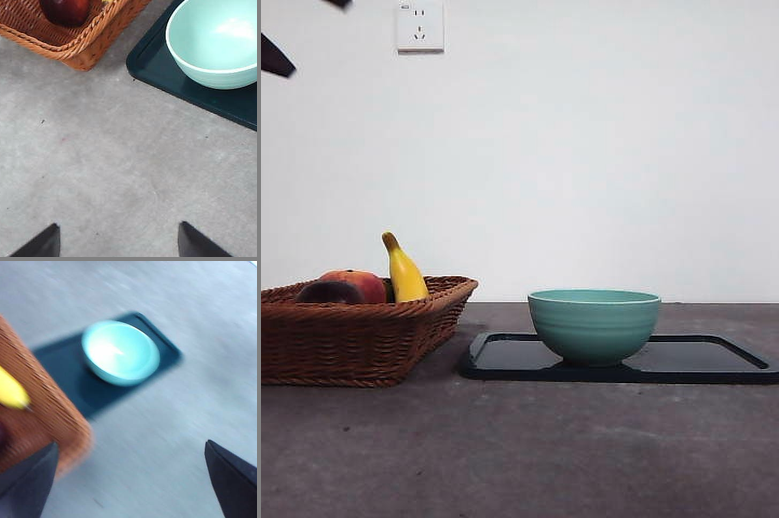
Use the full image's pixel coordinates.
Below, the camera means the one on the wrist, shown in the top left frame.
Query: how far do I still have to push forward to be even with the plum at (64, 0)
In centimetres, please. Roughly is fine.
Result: 37 centimetres or so.
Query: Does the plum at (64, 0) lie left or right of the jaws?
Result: Left.
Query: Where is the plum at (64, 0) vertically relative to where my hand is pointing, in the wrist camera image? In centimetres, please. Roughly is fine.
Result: Should be 9 centimetres up.
